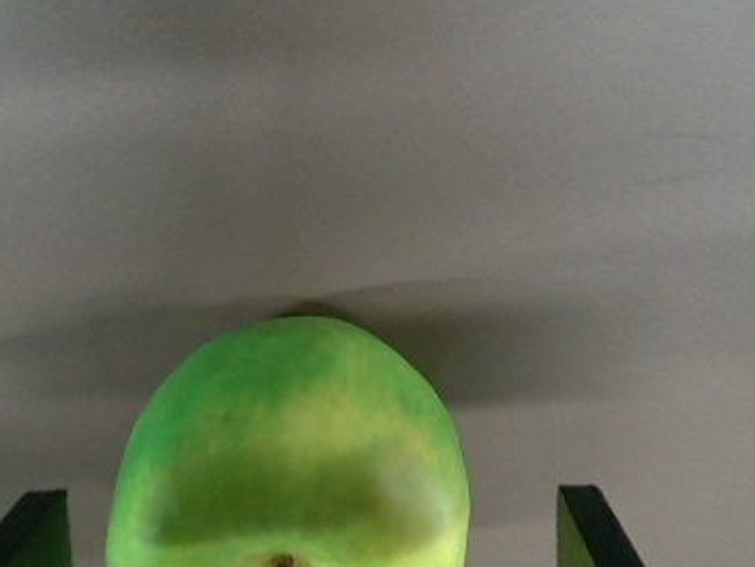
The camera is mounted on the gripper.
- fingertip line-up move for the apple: 0.2 inches left and 0.2 inches down.
